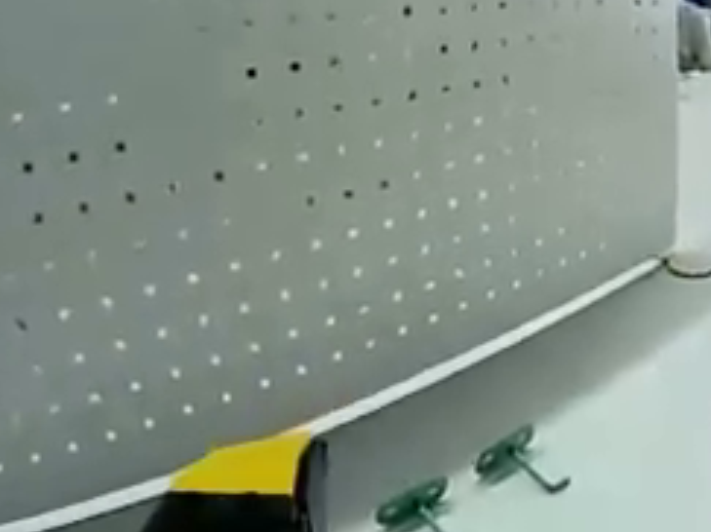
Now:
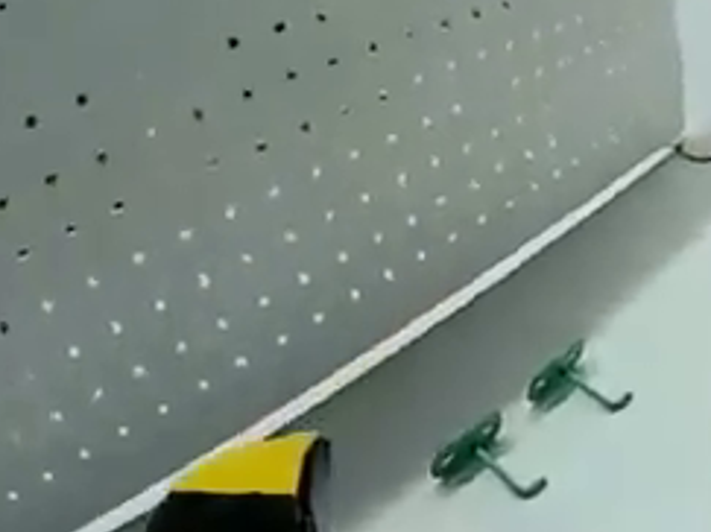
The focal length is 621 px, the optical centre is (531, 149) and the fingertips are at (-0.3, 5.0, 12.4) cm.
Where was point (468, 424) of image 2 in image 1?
[413, 484]
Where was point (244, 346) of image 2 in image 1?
[231, 383]
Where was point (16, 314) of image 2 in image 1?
[34, 315]
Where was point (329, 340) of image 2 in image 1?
[308, 392]
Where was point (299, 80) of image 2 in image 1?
[314, 159]
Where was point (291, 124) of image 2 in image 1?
[300, 196]
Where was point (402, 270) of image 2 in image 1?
[384, 341]
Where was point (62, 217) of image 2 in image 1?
[88, 242]
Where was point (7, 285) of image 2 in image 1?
[30, 288]
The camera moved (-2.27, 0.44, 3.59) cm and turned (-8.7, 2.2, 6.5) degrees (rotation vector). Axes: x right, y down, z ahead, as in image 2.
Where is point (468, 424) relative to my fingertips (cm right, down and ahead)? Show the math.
Match in image 1: (413, 484)
Lens distortion: too large to triangulate
Depth ≈ 29.7 cm
Right of the camera ≈ -3.2 cm
Down from the camera ≈ 14.2 cm
From the fingertips = (right, down, depth) - fingertips = (-3.2, 14.2, 29.7) - (-0.3, 5.0, 12.4) = (-2.9, 9.2, 17.3) cm
Between the fingers? no
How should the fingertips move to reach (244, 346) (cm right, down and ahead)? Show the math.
Match in image 1: (231, 383)
Lens distortion: too large to triangulate
Depth ≈ 28.5 cm
Right of the camera ≈ -14.8 cm
Down from the camera ≈ 10.2 cm
From the fingertips = (right, down, depth) - fingertips = (-14.8, 10.2, 28.5) - (-0.3, 5.0, 12.4) = (-14.5, 5.2, 16.1) cm
Between the fingers? no
